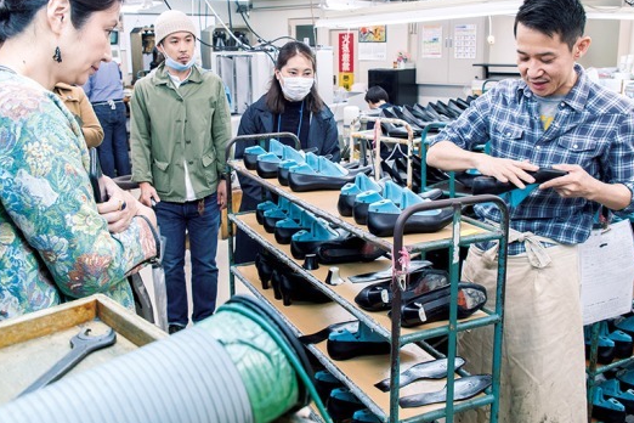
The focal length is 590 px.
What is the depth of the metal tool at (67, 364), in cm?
87.0
